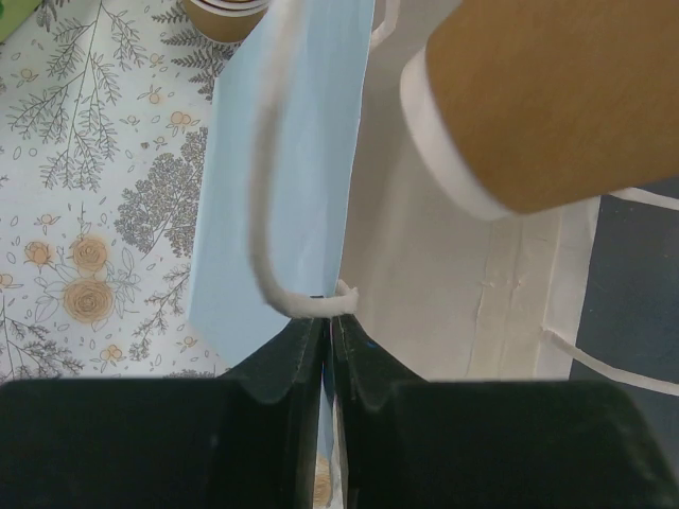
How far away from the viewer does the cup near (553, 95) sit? Roughly 92 mm.
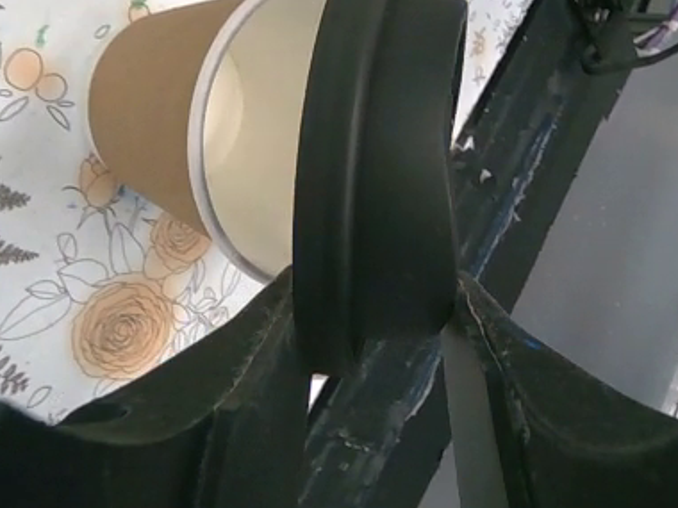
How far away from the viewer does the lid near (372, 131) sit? Roughly 109 mm.
